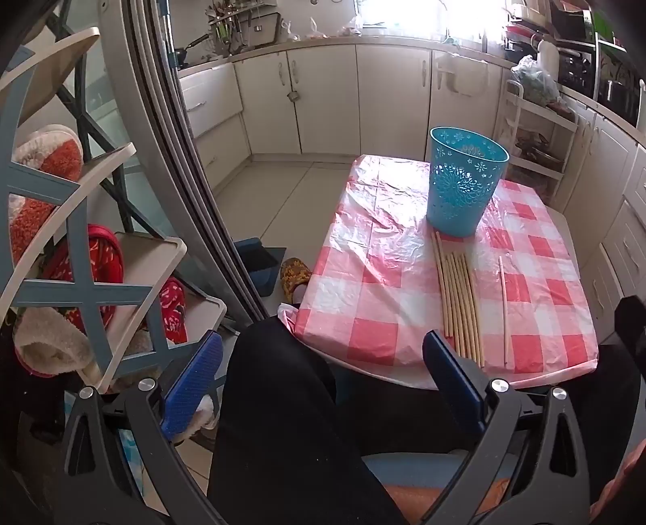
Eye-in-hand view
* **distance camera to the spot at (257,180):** 1426 mm.
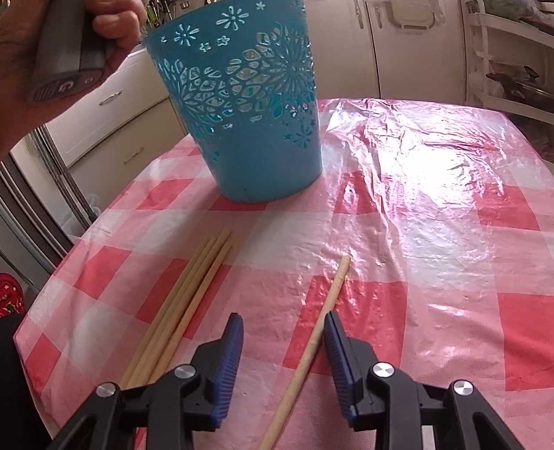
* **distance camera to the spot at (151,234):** 230 mm.
